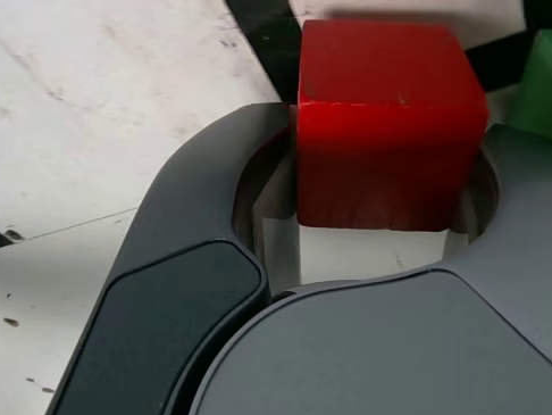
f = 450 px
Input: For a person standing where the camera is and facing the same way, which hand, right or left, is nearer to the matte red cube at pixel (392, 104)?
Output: right
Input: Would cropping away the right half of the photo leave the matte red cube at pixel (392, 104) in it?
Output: no
